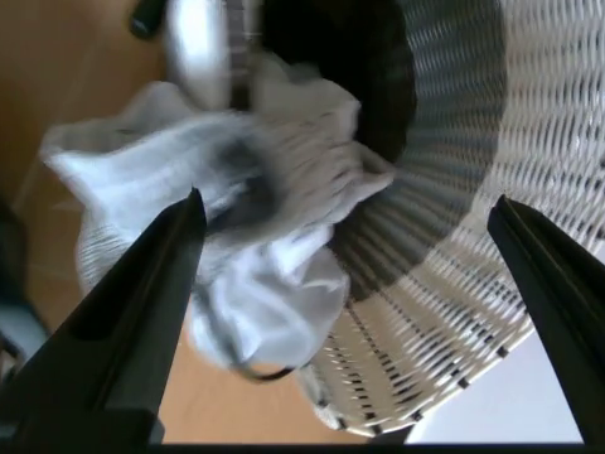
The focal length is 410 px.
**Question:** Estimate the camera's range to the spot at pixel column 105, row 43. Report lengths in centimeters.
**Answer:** 55.8 cm or so.

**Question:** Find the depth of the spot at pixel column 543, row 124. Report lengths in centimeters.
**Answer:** The depth is 36.0 cm.

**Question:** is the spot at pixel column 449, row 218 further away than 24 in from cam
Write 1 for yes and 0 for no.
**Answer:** 0

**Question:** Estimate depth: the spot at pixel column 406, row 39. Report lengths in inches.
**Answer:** Roughly 18.9 in from the viewpoint.

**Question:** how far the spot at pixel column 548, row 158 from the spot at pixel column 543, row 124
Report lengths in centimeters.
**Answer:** My estimate is 3.2 cm.

